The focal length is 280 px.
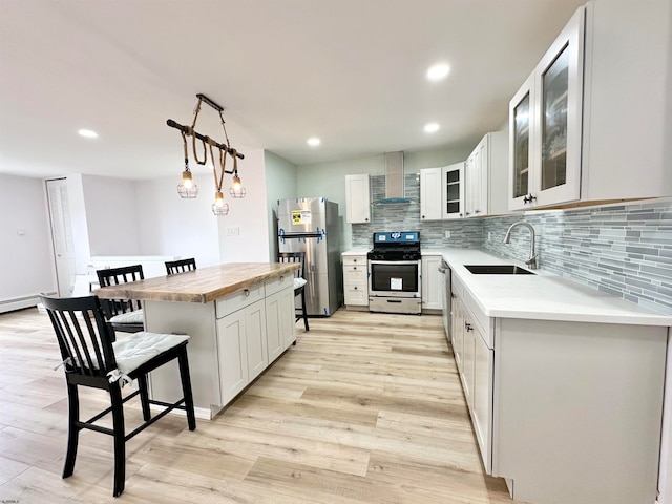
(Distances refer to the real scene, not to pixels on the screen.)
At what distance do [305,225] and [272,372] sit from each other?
206 centimetres

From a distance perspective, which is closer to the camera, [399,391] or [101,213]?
[399,391]

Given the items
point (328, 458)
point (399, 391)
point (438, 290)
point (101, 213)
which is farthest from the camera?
point (101, 213)

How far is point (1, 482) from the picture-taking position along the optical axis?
4.70 feet

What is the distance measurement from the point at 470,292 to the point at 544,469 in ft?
2.65

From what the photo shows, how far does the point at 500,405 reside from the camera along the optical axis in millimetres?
1210

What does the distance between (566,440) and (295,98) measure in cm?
281

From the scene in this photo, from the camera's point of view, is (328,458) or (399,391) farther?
(399,391)

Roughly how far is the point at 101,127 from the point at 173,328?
2562mm

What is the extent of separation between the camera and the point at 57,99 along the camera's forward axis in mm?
2305

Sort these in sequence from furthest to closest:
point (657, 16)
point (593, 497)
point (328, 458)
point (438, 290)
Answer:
1. point (438, 290)
2. point (328, 458)
3. point (593, 497)
4. point (657, 16)

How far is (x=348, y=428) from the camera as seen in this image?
1751mm

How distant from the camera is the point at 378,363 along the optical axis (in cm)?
257

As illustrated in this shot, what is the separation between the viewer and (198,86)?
2.17 meters

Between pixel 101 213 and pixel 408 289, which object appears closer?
pixel 408 289

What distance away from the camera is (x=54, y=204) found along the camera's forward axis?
5.34 meters

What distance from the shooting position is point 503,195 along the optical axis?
245 cm

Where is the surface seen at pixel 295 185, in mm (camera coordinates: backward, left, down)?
(-4852, 712, -1174)

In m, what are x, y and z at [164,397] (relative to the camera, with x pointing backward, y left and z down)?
(-1.96, 1.22, 1.03)

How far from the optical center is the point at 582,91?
1.07m

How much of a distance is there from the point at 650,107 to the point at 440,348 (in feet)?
7.87

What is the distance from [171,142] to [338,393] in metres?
3.55

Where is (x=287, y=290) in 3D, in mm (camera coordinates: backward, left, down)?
(-2777, 492, 386)
